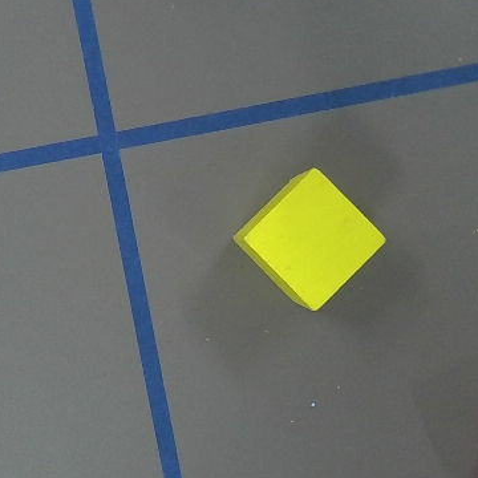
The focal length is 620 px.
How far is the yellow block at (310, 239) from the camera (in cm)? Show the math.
True size ≈ 5.2 cm
Opposite edges: (271, 200), (349, 278)
Apparent size = sqrt((349 - 271)^2 + (278 - 200)^2) = 110 px
Distance = focal length * true size / apparent size = 620 * 5.2 / 110 = 29.3 cm
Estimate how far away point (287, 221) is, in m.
0.293
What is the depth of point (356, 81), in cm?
34.1
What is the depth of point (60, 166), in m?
0.340
